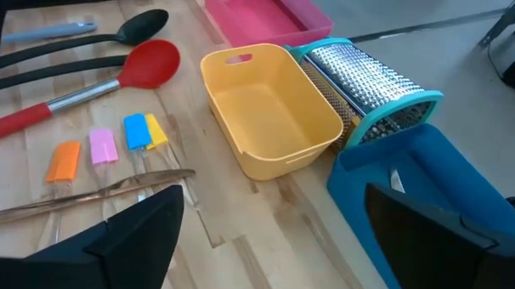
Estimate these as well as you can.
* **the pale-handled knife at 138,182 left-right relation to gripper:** left
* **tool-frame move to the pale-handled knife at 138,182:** 16.4 cm left, 11.0 cm down, 22.9 cm forward
